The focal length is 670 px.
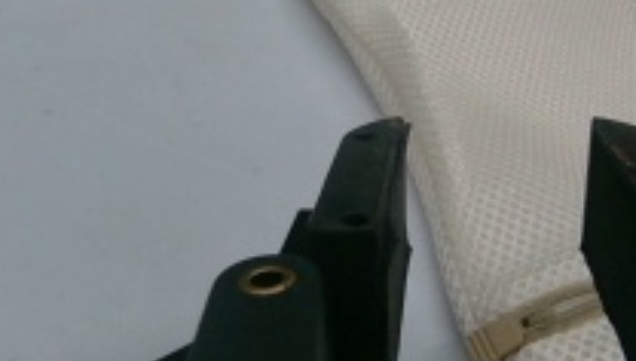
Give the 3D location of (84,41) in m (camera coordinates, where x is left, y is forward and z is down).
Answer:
(0.095, 0.291, -0.058)

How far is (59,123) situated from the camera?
0.261m

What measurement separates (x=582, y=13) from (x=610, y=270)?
25.8 cm

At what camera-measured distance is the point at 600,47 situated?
12.04 inches

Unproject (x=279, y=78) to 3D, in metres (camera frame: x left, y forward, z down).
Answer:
(0.015, 0.284, -0.043)

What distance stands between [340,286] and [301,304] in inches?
0.45

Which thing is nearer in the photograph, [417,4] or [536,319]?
[536,319]

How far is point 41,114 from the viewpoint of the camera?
26.4 cm

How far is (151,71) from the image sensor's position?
0.924ft

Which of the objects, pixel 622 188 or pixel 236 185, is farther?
pixel 236 185

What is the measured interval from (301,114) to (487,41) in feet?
0.301

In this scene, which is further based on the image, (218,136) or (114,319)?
(218,136)

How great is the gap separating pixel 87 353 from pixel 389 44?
0.160m

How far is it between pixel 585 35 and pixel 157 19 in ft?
0.656

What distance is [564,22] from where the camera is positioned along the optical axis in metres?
0.306

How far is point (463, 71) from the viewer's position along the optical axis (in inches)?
10.96

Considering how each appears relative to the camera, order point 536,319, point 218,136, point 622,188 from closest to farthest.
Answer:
point 622,188, point 536,319, point 218,136

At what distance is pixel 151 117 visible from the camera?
26.5 centimetres

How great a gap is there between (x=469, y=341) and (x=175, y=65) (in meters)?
0.164

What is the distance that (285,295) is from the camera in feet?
0.231

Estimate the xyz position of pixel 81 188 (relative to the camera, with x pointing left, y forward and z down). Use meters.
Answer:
(0.079, 0.242, 0.002)

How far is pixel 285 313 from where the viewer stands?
6.8 centimetres

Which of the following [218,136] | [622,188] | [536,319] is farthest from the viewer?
[218,136]
